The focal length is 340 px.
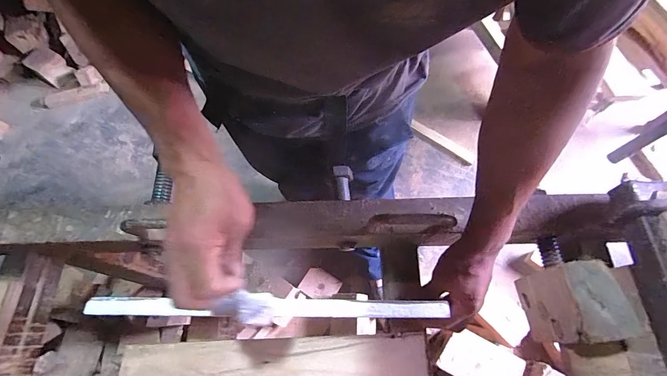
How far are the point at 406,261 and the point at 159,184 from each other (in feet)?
1.416

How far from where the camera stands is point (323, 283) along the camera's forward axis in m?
1.142

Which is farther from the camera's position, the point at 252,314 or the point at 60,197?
the point at 60,197

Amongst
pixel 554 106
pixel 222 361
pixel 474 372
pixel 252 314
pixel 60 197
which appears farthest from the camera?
pixel 60 197

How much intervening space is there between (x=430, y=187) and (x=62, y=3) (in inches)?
47.81

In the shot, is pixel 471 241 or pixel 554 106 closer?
pixel 554 106

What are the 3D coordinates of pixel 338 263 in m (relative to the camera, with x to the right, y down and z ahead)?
(0.017, 0.268, 1.208)

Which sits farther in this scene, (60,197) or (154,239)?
(60,197)

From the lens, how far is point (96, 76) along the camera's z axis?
1487mm

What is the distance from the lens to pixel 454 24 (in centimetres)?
27.6

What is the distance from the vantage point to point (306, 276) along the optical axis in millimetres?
1156

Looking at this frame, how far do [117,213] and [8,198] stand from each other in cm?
122.1

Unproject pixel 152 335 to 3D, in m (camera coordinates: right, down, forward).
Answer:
(-0.576, 0.468, 1.081)

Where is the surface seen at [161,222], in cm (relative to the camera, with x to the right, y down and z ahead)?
(-21.4, 4.3, 42.2)

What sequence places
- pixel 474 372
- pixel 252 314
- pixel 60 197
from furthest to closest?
pixel 60 197, pixel 474 372, pixel 252 314

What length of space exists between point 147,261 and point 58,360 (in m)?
0.523

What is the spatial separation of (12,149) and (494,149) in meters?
1.805

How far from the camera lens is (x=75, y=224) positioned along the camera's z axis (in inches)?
19.72

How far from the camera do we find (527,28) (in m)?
0.271

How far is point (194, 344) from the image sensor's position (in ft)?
1.606

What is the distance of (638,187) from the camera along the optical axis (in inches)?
17.55

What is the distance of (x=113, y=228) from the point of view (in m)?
0.491

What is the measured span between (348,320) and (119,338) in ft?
2.383
